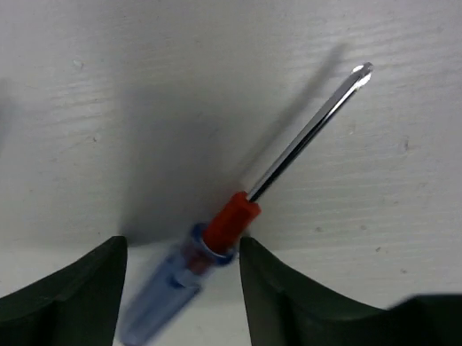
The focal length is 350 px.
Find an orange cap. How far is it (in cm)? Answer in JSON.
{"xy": [228, 224], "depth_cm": 13.2}
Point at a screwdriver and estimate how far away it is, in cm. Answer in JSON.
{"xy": [208, 248], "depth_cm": 13.6}
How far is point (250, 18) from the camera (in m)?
0.096
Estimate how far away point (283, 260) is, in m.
0.154
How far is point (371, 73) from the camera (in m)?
0.104
